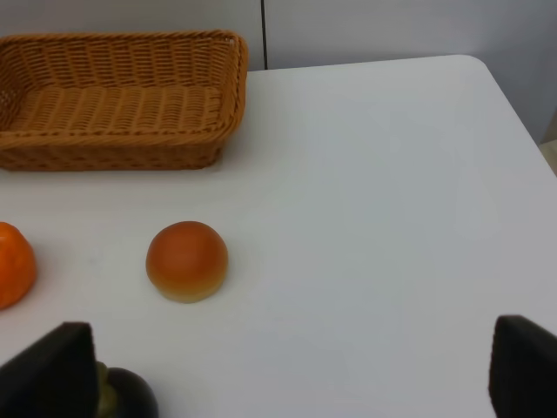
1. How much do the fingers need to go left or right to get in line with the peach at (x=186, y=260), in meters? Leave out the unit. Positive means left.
+0.067
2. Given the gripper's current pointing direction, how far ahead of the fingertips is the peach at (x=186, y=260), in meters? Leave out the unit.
0.268
